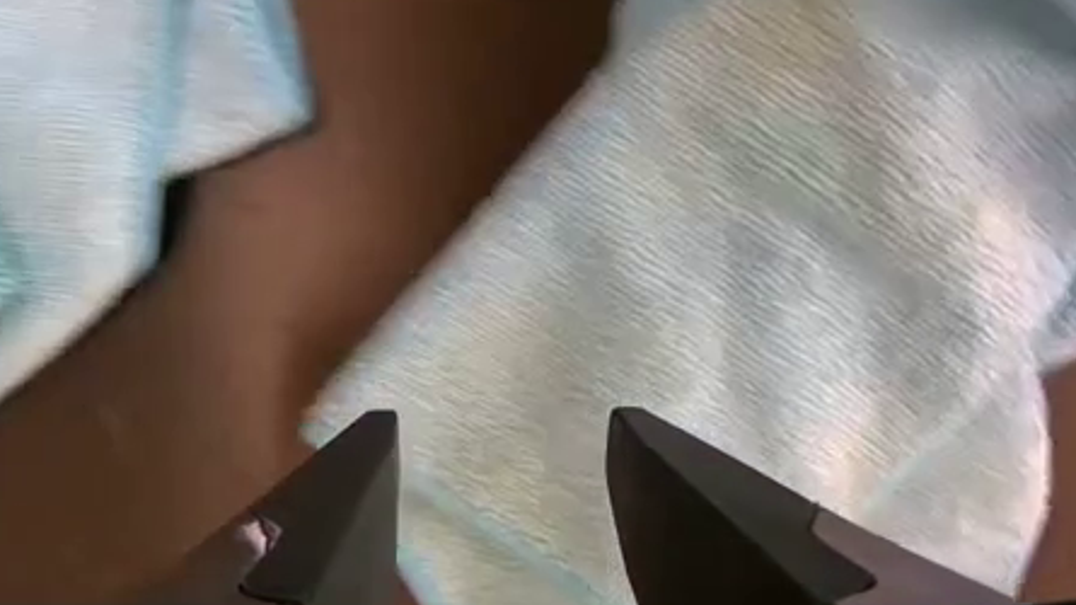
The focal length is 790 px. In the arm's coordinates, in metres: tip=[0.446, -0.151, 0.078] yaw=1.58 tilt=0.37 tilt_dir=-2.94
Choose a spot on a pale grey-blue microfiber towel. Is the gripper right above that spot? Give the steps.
Pale grey-blue microfiber towel: pixel (864, 197)
Spot straight below the gripper: (509, 408)
Offset right in the picture ~ 0.064 m
Offset up in the picture ~ 0.041 m
Picture right, in the arm's axes = (cos(yaw), sin(yaw)) = (cos(1.58), sin(1.58)) = (-0.009, 1.000)
Picture up, in the arm's axes = (-sin(yaw), cos(yaw)) = (-1.000, -0.009)
Move = offset right * picture right + offset up * picture up = 0.064 * (-0.009, 1.000) + 0.041 * (-1.000, -0.009) = (-0.042, 0.064) m
Target = tip + move = (0.446, -0.151) + (-0.042, 0.064) = (0.404, -0.087) m
Distance to move = sqrt((-0.042)**2 + 0.064**2) = 0.077 m
Lined up (within 0.02 m)? 0.077 >= 0.02, so no
